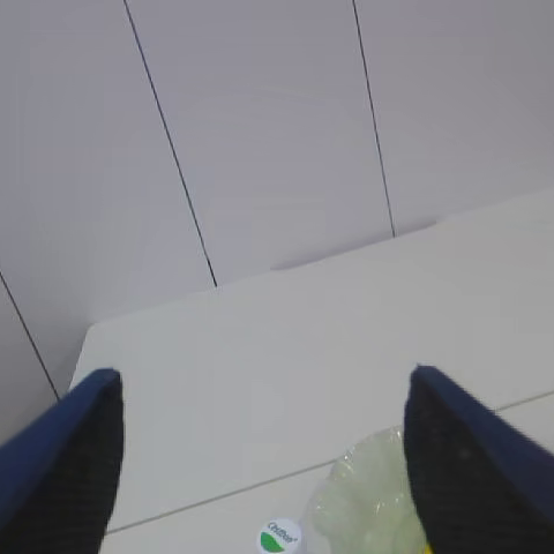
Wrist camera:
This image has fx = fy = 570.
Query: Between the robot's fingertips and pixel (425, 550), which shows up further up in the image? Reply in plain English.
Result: In the image, the robot's fingertips appear further up.
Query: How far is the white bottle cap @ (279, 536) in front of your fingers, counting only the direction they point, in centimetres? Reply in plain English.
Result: The white bottle cap @ (279, 536) lies ahead of the gripper tips, along the gripper axis, by 17.3 cm.
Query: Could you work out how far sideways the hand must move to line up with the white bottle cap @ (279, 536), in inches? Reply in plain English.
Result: The lateral move that lines the hand up with the white bottle cap @ (279, 536) is 0.5 in to the right.
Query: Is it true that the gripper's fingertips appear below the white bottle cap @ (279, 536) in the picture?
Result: No.
